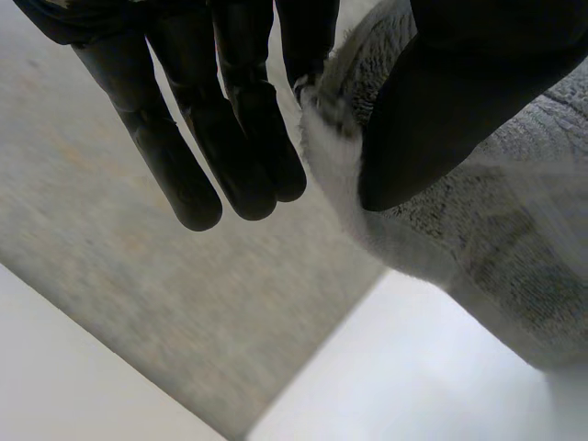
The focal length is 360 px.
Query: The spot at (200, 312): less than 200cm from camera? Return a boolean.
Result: True
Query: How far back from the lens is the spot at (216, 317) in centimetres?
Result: 69.2
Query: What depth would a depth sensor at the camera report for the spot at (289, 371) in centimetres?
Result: 72.1
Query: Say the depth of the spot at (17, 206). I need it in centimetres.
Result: 62.5
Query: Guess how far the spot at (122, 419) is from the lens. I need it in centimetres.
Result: 53.9
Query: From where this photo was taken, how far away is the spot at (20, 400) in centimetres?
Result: 44.5
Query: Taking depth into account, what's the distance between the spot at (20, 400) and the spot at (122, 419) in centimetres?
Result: 14.6
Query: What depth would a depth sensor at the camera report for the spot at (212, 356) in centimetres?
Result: 69.5
